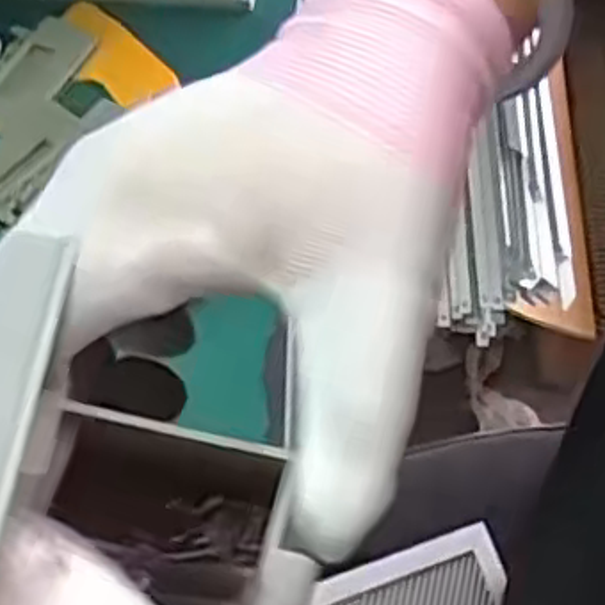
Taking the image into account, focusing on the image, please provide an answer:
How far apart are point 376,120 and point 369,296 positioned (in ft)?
0.14

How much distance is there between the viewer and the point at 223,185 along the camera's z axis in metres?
0.22

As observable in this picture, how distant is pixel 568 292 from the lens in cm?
73.3

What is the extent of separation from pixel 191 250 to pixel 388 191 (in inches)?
1.76

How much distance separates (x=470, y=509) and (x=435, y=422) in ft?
2.15

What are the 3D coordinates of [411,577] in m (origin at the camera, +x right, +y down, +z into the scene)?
(0.054, 0.133, 0.483)

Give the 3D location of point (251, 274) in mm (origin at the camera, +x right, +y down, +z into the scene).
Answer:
(-10, -6, 216)

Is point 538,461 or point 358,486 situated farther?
point 538,461

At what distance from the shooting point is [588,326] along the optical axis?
2.877 ft

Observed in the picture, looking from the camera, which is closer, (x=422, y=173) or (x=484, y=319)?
(x=422, y=173)

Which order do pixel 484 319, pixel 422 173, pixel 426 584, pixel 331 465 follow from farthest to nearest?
pixel 484 319, pixel 426 584, pixel 422 173, pixel 331 465

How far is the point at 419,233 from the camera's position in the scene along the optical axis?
21.8 centimetres

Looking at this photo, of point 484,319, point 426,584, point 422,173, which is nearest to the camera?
point 422,173

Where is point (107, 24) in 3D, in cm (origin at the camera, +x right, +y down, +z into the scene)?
(-11.9, -17.3, 62.9)

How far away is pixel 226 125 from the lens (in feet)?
0.74

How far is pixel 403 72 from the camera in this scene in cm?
23.2

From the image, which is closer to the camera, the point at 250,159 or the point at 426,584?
the point at 250,159

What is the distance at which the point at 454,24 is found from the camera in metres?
0.24

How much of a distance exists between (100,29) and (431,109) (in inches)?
17.43

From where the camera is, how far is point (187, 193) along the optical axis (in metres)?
0.21

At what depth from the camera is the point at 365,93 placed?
8.88 inches

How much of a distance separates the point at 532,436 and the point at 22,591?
0.58 m

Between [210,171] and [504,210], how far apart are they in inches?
19.99
